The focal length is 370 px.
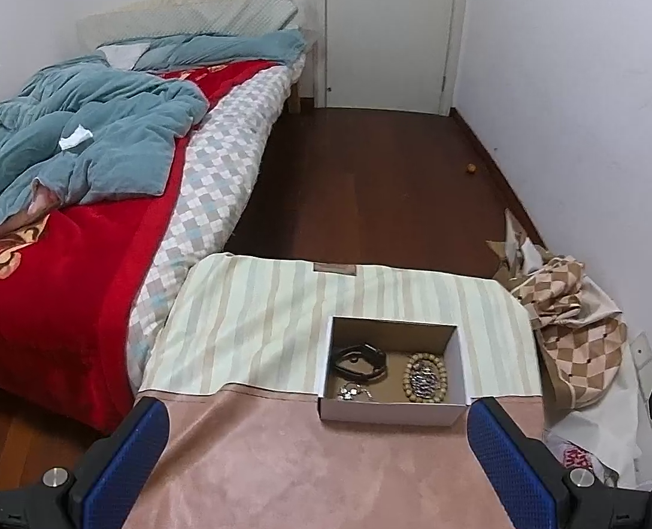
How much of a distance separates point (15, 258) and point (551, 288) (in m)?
1.238

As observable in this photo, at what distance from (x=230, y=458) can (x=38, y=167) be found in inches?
33.43

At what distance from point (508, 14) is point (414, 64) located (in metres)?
0.848

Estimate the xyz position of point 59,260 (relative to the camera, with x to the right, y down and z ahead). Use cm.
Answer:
(-49.6, -1.7, 55.5)

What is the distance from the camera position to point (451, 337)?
48.2 centimetres

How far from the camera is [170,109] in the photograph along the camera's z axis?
0.856 m

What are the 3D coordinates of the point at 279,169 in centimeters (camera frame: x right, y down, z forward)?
(-22.1, -46.6, 173.7)

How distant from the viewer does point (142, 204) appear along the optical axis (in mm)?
688

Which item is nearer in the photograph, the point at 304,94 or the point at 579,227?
the point at 579,227

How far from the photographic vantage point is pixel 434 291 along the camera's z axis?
0.602 metres

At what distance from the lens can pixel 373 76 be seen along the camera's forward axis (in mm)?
2177

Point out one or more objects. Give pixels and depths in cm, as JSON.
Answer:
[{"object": "table", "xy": [314, 514], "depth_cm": 35.3}]

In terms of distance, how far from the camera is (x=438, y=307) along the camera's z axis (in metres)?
0.578

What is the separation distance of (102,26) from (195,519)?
270.1 cm

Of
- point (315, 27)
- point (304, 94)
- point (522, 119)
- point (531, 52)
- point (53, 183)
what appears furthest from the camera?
point (304, 94)

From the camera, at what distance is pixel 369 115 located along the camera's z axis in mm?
2268

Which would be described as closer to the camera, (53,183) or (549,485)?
(549,485)

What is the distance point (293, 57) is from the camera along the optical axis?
163.1 cm
